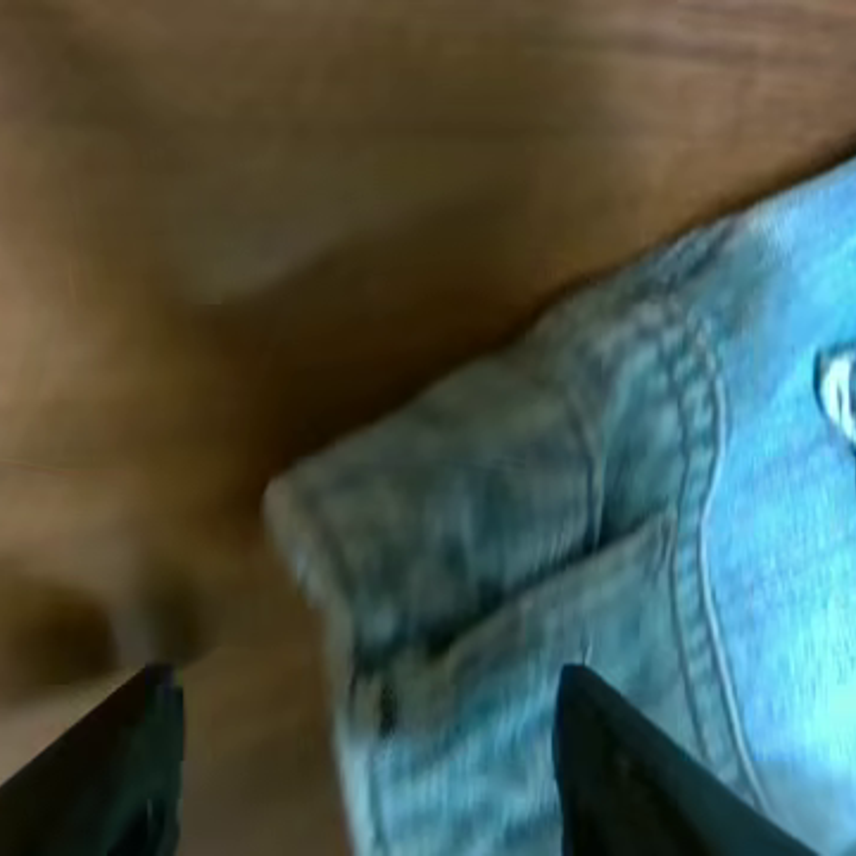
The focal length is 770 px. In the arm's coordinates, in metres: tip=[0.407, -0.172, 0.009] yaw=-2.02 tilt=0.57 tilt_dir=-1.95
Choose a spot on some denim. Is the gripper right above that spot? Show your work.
Denim: pixel (671, 502)
Spot straight below the gripper: (319, 647)
Gap right in the picture ≈ 0.065 m
Gap up in the picture ≈ 0.005 m
Picture right, in the arm's axes = (cos(yaw), sin(yaw)) = (cos(-2.02), sin(-2.02)) = (-0.434, -0.901)
Picture up, in the arm's axes = (-sin(yaw), cos(yaw)) = (0.901, -0.434)
Move = gap right · picture right + gap up · picture up = 0.065 · (-0.434, -0.901) + 0.005 · (0.901, -0.434) = (-0.024, -0.061) m
New position = tip + move = (0.407, -0.172) + (-0.024, -0.061) = (0.383, -0.233) m
Length of the move = √((-0.024)² + (-0.061)²) = 0.066 m
Lined up (within 0.02 m)? 0.066 ≥ 0.02, so no
